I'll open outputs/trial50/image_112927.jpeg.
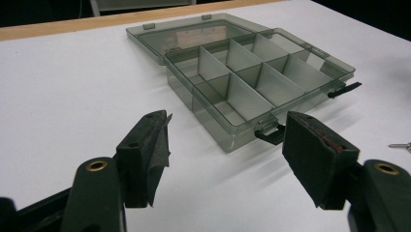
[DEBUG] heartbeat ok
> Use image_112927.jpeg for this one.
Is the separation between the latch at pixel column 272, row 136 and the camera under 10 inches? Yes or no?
Yes.
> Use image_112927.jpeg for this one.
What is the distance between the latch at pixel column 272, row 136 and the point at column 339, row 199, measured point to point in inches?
Approx. 4.4 inches.
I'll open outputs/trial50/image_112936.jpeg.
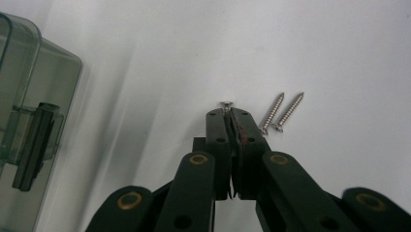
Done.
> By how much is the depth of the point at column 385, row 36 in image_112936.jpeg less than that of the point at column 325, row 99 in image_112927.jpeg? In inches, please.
5.9 inches.
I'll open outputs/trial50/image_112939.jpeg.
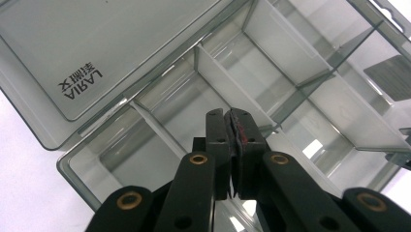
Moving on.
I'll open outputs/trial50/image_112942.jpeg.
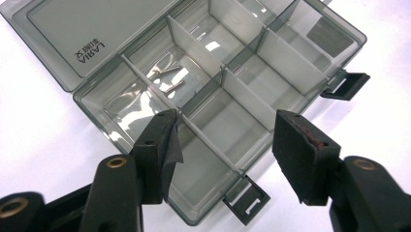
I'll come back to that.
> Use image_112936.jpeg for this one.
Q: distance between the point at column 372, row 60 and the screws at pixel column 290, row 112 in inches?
Approx. 2.1 inches.
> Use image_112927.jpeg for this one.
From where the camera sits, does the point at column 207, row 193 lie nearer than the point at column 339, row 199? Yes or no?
No.
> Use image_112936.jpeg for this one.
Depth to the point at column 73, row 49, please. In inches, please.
Approx. 4.3 inches.
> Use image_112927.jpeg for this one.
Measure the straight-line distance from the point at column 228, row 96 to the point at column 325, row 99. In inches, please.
Approx. 4.9 inches.
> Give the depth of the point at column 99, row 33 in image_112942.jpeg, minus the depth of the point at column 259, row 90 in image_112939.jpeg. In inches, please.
1.5 inches.
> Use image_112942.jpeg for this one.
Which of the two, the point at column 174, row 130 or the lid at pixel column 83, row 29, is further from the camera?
The lid at pixel column 83, row 29.
